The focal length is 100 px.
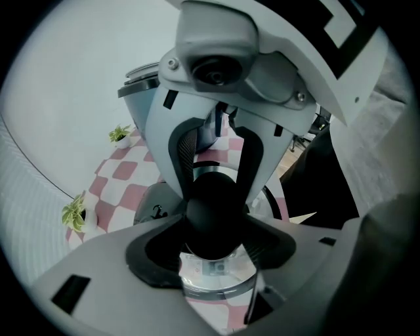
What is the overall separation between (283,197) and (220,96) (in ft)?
0.768

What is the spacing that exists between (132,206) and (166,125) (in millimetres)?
209

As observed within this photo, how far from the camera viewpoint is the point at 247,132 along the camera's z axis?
0.260 ft

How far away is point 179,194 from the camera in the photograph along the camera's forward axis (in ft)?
0.382

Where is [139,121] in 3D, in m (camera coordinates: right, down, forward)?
(-0.143, -0.092, 0.166)

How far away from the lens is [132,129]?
1.276ft

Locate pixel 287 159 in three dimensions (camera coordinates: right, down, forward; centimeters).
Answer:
(123.9, -11.8, 135.6)

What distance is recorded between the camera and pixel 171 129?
0.081 metres

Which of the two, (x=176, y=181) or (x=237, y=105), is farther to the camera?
(x=176, y=181)

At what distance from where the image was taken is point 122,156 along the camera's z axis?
0.276 m

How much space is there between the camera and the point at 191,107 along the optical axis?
0.070 m

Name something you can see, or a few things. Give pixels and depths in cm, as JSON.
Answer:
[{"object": "black knob", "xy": [213, 221], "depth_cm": 8.1}]

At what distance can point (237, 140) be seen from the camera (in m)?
0.314

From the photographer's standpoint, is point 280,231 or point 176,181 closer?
point 280,231

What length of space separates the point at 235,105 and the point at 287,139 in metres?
0.058

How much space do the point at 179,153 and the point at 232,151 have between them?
207 mm

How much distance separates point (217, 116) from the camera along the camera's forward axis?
21.7 cm

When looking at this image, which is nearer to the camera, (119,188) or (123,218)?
(123,218)
